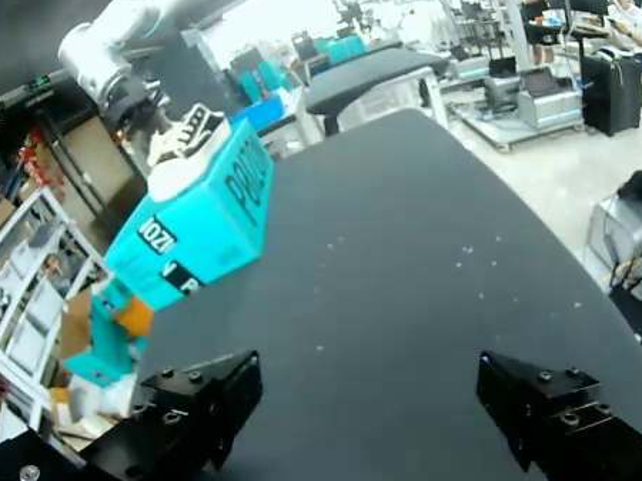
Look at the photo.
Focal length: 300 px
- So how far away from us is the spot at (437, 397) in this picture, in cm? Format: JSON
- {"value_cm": 21.7}
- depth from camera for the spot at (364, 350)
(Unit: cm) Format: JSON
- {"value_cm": 28.7}
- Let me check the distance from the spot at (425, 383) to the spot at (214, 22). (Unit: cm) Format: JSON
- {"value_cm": 588.2}
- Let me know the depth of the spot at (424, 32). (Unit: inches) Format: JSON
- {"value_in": 145.4}
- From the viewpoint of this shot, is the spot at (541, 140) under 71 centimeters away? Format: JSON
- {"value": false}
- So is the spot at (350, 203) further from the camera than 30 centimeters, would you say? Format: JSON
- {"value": true}
